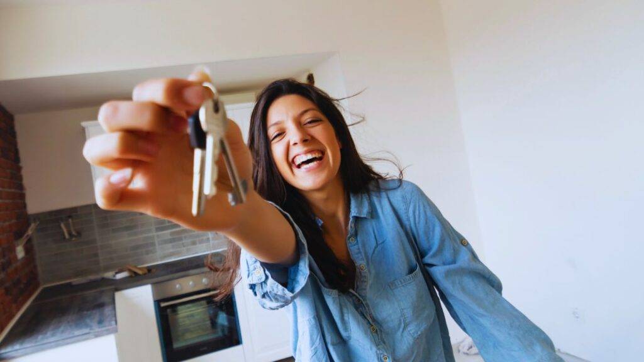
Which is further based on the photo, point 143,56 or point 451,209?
point 451,209

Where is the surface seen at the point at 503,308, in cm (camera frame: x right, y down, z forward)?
(41, 29, 96)

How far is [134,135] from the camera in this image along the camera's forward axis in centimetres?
44

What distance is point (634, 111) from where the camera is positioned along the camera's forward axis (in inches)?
72.1

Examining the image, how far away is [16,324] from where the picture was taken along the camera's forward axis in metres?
2.25

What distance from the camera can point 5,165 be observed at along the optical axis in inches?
108

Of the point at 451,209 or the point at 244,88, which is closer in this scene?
the point at 451,209

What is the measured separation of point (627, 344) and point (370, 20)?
7.79 feet

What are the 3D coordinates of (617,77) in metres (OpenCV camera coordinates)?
(1.32, -0.46, 1.88)

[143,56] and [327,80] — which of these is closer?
[143,56]

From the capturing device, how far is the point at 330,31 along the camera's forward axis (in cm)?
280

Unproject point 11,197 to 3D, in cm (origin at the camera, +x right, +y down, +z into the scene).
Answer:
(-203, 11, 276)

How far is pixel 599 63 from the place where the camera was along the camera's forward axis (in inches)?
76.8

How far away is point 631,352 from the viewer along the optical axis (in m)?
2.05

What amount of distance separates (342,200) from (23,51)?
2.25 metres

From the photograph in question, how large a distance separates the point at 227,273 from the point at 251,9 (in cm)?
196

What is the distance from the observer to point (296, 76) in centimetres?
343

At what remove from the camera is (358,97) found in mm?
2816

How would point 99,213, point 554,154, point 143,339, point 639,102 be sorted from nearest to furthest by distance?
1. point 639,102
2. point 554,154
3. point 143,339
4. point 99,213

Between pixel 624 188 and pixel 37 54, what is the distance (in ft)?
10.2

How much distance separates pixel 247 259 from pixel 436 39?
2.64m

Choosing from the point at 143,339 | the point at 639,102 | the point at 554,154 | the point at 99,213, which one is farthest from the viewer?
the point at 99,213

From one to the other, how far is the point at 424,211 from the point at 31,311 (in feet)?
8.42
